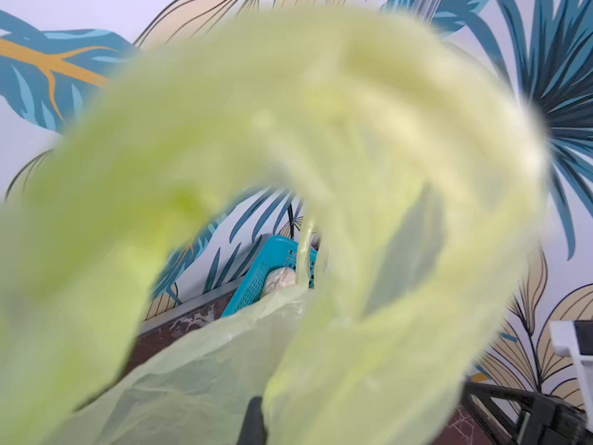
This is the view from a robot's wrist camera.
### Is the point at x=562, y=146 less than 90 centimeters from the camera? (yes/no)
Yes

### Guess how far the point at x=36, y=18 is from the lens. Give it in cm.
29.5 centimeters

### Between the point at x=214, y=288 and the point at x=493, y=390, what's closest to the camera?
The point at x=493, y=390

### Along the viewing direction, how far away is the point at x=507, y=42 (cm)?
61.4 centimeters

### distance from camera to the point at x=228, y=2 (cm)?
41.6 centimeters

